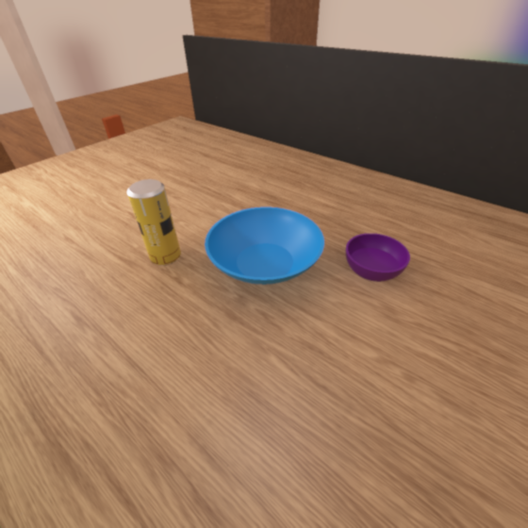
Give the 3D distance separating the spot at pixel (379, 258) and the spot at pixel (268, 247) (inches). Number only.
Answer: 7.3
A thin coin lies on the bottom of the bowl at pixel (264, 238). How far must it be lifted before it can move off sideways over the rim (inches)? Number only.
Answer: 1.8
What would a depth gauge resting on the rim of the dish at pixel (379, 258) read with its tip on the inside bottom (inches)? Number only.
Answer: 0.9
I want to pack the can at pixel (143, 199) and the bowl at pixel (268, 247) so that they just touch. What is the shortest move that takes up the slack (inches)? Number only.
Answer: 2.1
